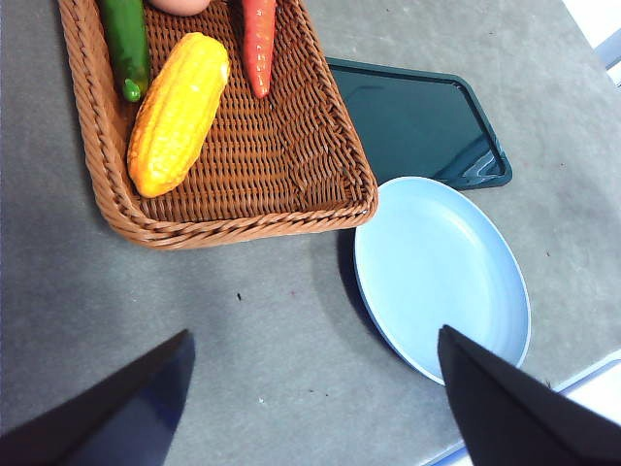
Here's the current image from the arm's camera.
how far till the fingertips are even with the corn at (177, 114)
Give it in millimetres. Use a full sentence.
Moving straight along its axis, the tool tip reaches the level of the corn at (177, 114) after 194 mm.
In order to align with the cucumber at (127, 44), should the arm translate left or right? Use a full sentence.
To center on the cucumber at (127, 44), the arm must translate left.
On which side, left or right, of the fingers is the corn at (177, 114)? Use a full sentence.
Relative to the gripper, the corn at (177, 114) is on the left.
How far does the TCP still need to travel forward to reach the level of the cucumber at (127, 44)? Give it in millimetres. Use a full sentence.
In the gripper's forward direction, the gap from the tips to the cucumber at (127, 44) measures 241 mm.
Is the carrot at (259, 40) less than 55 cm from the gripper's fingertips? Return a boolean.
true
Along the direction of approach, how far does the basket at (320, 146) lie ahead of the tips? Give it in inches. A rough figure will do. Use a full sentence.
In the pointing direction, the distance still to close between the jaws and the basket at (320, 146) is 10 in.
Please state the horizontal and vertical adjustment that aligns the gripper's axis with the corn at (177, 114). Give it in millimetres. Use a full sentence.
To line the gripper up with the corn at (177, 114) in its own frame, it should move 93 mm left and 43 mm up.
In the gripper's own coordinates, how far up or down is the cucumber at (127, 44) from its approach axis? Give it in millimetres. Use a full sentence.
The up/down offset of the cucumber at (127, 44) from the tool axis, in the tool frame, is 87 mm up.
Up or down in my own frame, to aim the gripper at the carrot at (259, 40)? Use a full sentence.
To aim directly at the carrot at (259, 40), the end effector must shift, in its own frame, up.
